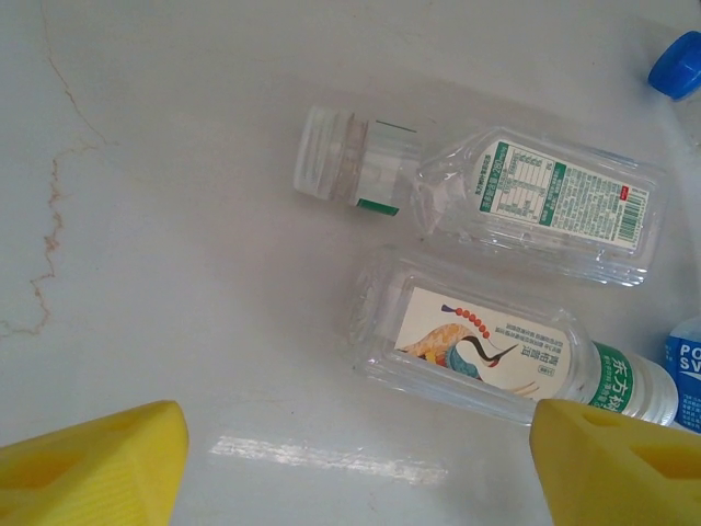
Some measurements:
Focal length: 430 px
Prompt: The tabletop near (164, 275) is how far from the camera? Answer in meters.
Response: 0.211 m from the camera.

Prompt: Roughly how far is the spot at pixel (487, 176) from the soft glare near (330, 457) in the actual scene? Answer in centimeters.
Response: I get 15.8 cm.

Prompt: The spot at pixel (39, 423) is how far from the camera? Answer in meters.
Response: It's 0.203 m away.

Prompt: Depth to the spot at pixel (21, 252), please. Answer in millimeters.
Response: Roughly 203 mm from the viewpoint.

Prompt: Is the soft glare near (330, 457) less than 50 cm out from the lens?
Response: Yes

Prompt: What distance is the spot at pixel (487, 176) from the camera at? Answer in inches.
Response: Maybe 6.9 in.

